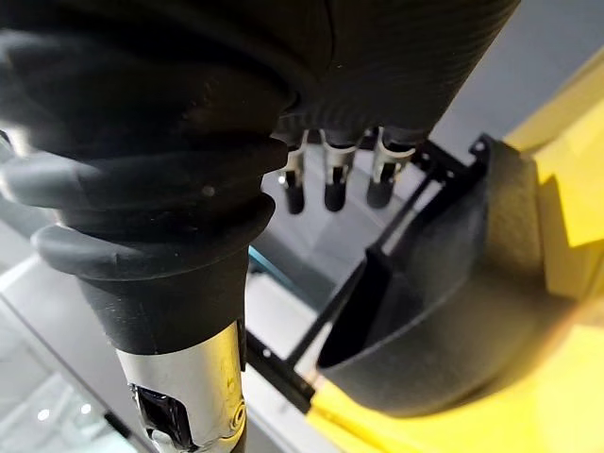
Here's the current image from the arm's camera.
In camera coordinates, pixel (269,154) has a depth of 68 mm.
Measured from the camera, the closer of pixel (150,100) and pixel (168,347) is pixel (150,100).
Straight-line distance, pixel (150,100) to pixel (479,53): 75 mm.
The distance from the camera to pixel (398,75) is 67 mm.
From the lens, pixel (175,398) is about 92 mm away.
From the look of it, pixel (158,190) is 55 mm from the camera.
Pixel (479,53) lies at roughly 68 mm from the camera.
